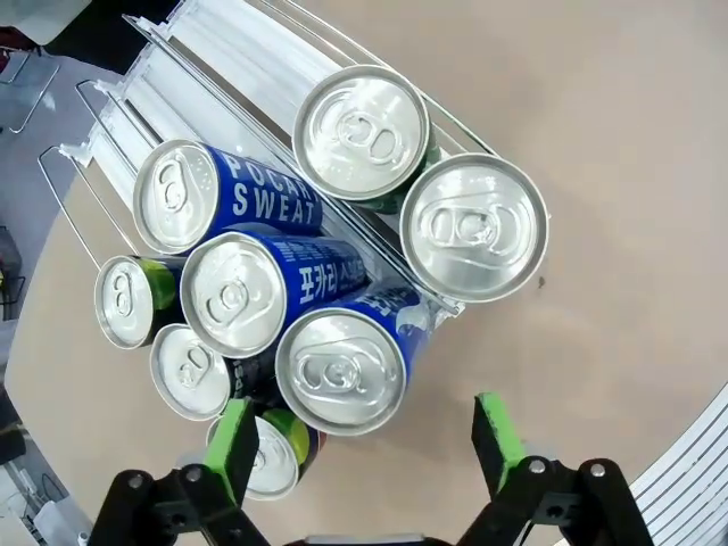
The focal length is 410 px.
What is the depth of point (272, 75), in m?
0.29
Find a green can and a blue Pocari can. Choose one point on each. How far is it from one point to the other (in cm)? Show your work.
Green can: pixel (365, 142), depth ≈ 14.4 cm
Blue Pocari can: pixel (347, 355), depth ≈ 15.3 cm
Gap in the image plane ≈ 7.9 cm
Depth gap = 15.3 − 14.4 = 0.9 cm
Distance = √(gap in the image plane² + depth gap²) = √(7.9² + 0.9²) = 8.0 cm
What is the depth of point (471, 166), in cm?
13.6
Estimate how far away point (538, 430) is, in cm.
27.4
